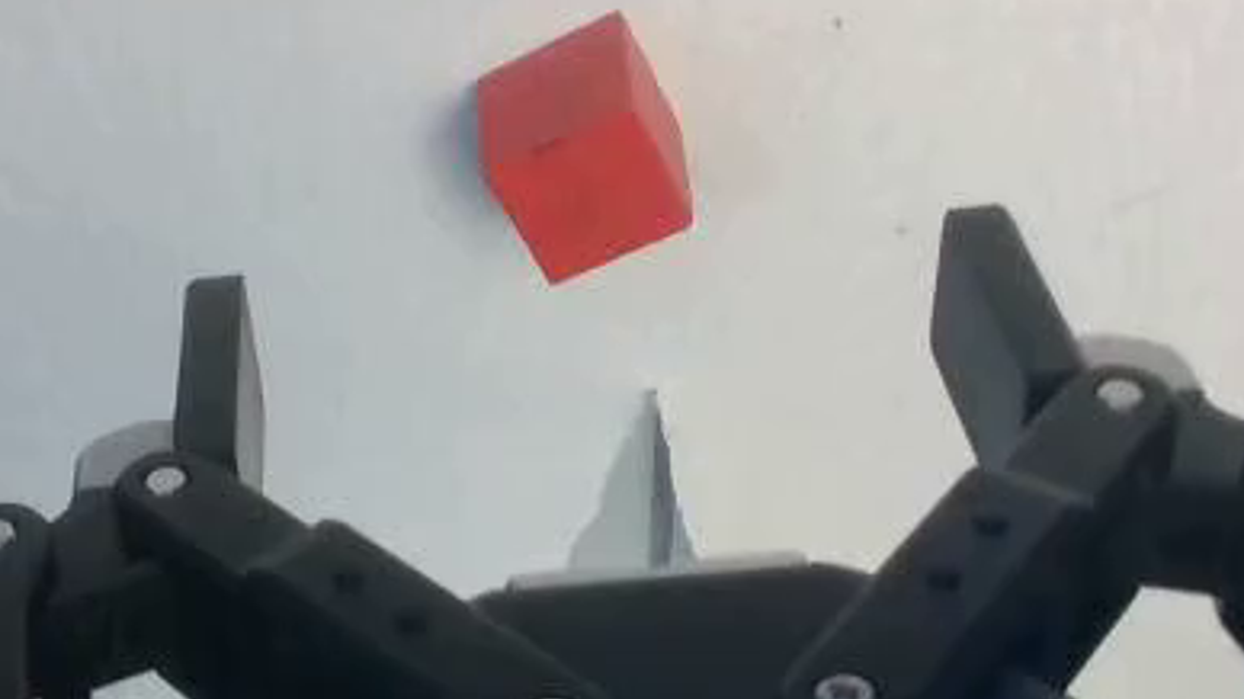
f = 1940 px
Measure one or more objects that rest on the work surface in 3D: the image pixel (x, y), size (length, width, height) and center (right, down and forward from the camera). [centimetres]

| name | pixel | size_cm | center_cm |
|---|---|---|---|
| red cube | [578, 139] | [5.3, 5.1, 5.5] | [-1.1, -6.4, 60.4] |

